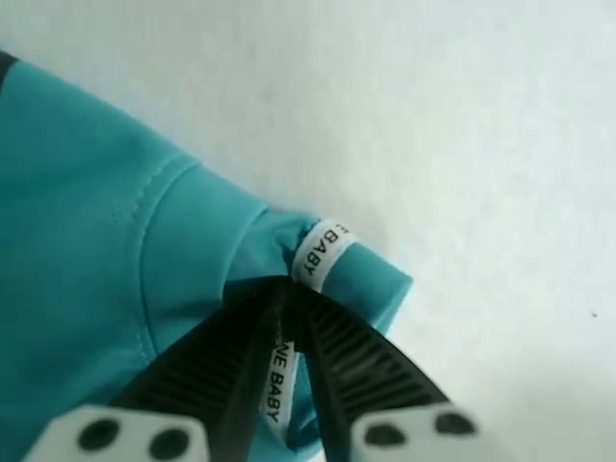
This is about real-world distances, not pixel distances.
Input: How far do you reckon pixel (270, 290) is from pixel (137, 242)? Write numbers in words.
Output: four centimetres
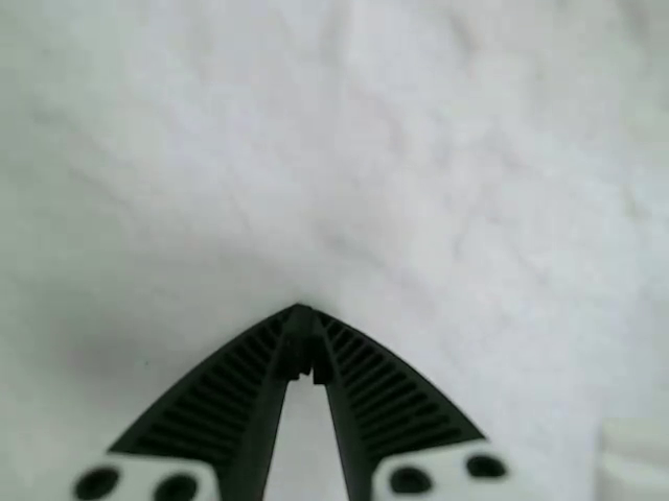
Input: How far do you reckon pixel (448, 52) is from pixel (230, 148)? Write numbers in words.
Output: five centimetres
